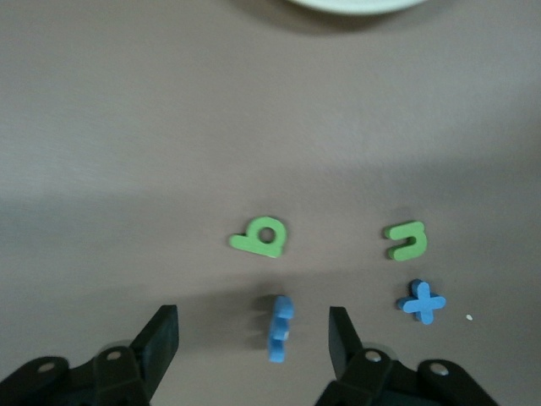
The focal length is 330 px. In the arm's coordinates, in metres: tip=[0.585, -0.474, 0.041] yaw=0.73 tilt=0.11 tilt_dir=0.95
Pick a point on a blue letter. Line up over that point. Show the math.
Blue letter: pixel (279, 328)
Where the gripper would land: (249, 298)
Error right in the picture: about 0.016 m
Error up in the picture: about -0.012 m
Picture right, in the arm's axes = (cos(yaw), sin(yaw)) = (cos(0.73), sin(0.73)) = (0.745, 0.667)
Picture up, in the arm's axes = (-sin(yaw), cos(yaw)) = (-0.667, 0.745)
Move = error right * picture right + error up * picture up = 0.016 * (0.745, 0.667) + (-0.012) * (-0.667, 0.745) = (0.020, 0.002) m
Goal = tip + move = (0.585, -0.474) + (0.020, 0.002) = (0.605, -0.472) m
Distance to move = sqrt(0.020^2 + 0.002^2) = 0.02010 m
Lined up before moving (within 0.02 m)? 0.02010 >= 0.02, so no
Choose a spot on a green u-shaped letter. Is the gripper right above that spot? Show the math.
Green u-shaped letter: pixel (420, 240)
Where the gripper would land: (249, 298)
Error right in the picture: about 0.111 m
Error up in the picture: about 0.035 m
Picture right, in the arm's axes = (cos(yaw), sin(yaw)) = (cos(0.73), sin(0.73)) = (0.745, 0.667)
Picture up, in the arm's axes = (-sin(yaw), cos(yaw)) = (-0.667, 0.745)
Move = error right * picture right + error up * picture up = 0.111 * (0.745, 0.667) + 0.035 * (-0.667, 0.745) = (0.059, 0.100) m
Goal = tip + move = (0.585, -0.474) + (0.059, 0.100) = (0.644, -0.374) m
Distance to move = sqrt(0.059^2 + 0.100^2) = 0.116 m
Lined up (within 0.02 m)? 0.116 >= 0.02, so no
